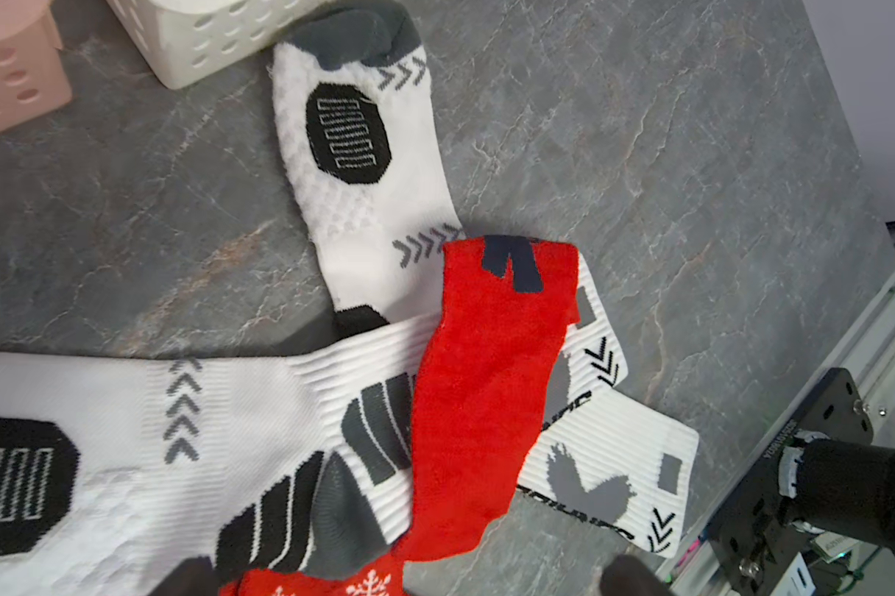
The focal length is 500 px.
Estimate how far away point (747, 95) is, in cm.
39.2
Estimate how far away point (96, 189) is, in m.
0.216
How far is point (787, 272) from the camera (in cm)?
39.7
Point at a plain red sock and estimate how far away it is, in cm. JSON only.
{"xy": [508, 279], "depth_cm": 25.3}
